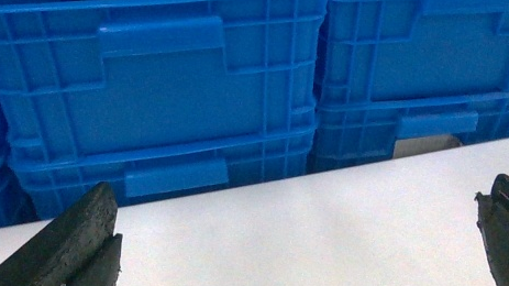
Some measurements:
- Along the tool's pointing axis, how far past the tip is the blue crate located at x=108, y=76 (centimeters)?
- 27.5 cm in the pointing direction.
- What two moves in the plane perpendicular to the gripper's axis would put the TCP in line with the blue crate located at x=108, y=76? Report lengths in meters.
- You'd move 0.146 m to the left and 0.113 m down.
